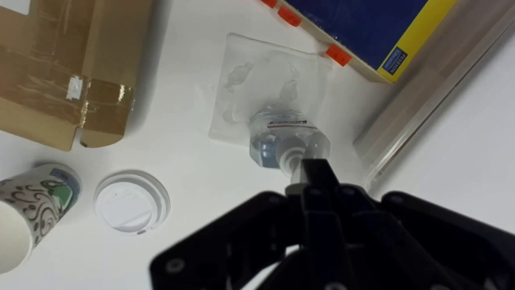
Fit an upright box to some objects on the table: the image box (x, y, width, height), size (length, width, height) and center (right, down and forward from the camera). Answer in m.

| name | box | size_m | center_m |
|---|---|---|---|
| white plastic cup lid | [94, 170, 77, 65] | [0.081, 0.080, 0.017] | [-0.154, 0.069, 0.368] |

